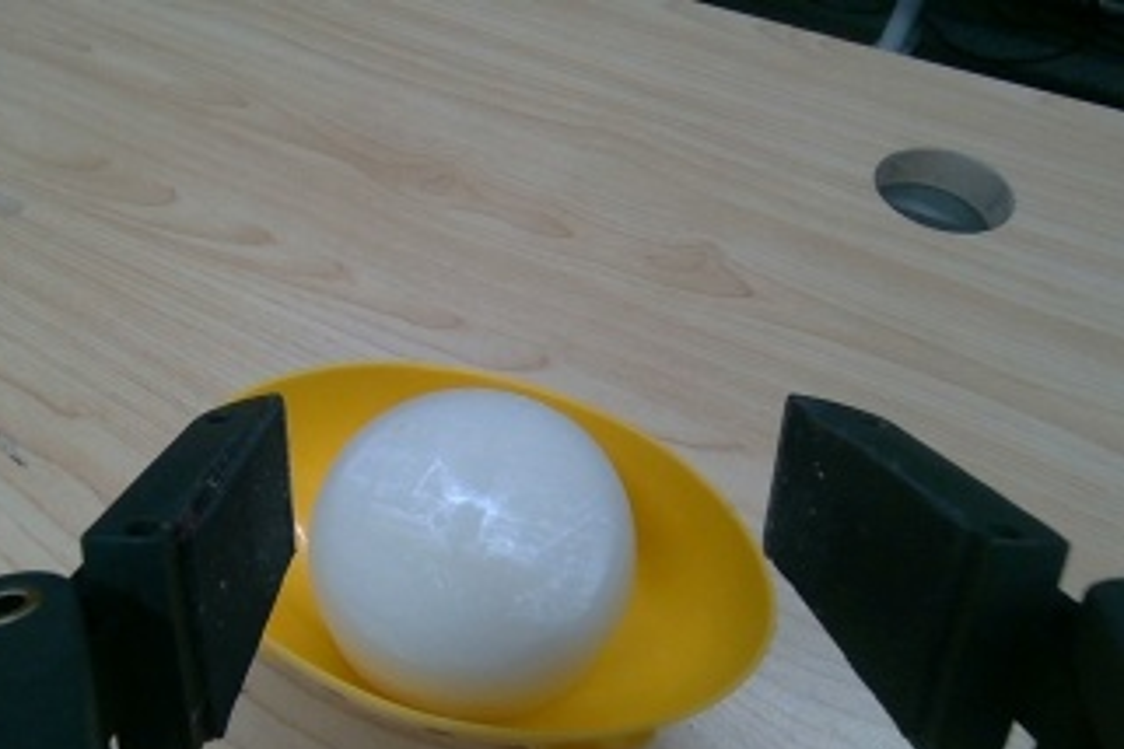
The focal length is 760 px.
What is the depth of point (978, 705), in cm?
7.4
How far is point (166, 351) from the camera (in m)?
0.26
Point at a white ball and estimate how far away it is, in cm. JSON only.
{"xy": [470, 526], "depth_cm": 14.5}
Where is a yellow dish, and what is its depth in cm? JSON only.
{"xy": [684, 652], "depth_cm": 15.2}
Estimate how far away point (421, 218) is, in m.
0.29
